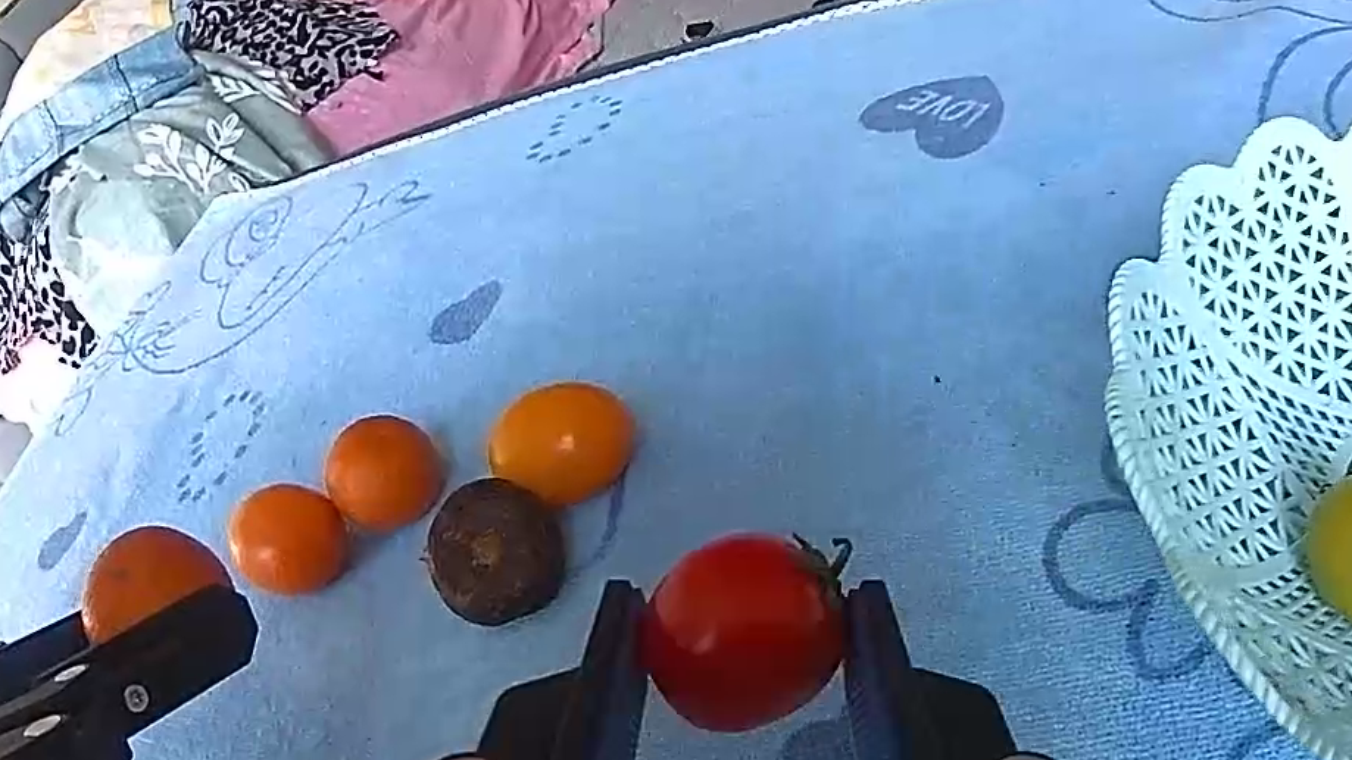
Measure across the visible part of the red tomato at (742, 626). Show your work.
Physical size ≈ 2.6 cm
Endpoints: (742, 534), (742, 732)
Size in pixels = 732 - 534 = 198 px
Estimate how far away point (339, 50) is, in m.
1.215
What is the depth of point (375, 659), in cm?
24.7
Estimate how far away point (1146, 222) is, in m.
0.275
